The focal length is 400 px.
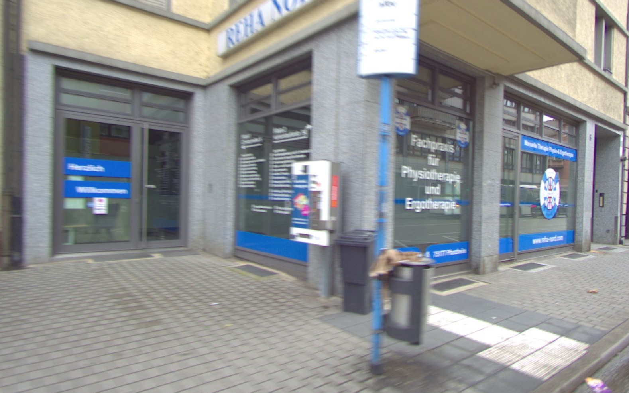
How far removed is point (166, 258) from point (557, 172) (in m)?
9.11

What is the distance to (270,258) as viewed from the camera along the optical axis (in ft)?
23.3

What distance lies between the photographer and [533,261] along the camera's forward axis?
826 cm

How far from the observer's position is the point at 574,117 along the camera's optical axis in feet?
33.1

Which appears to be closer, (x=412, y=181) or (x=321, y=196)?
(x=321, y=196)

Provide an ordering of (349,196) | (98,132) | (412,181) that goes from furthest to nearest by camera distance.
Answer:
(98,132) → (412,181) → (349,196)

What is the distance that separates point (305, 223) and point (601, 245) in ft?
36.1

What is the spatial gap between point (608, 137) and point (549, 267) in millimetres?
7639

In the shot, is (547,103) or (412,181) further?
(547,103)

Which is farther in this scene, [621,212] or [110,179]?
[621,212]

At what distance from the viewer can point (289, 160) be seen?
6682 mm

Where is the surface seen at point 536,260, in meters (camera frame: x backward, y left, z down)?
(-8.48, -4.85, 1.34)

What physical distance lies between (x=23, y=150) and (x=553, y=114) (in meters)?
11.0

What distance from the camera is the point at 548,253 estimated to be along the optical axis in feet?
29.9

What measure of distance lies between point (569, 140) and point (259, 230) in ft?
28.8

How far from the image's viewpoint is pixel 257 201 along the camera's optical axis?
7608 millimetres

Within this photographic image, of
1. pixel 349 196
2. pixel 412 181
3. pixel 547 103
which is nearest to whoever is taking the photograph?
pixel 349 196

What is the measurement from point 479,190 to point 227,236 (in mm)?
4916

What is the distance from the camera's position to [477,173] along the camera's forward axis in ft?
22.9

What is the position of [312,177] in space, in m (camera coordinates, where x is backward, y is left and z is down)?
(-5.00, 0.02, -0.23)

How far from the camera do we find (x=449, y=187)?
6.66 meters

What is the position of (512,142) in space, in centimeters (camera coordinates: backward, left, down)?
(-815, -412, -108)

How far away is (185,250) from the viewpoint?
8684 millimetres
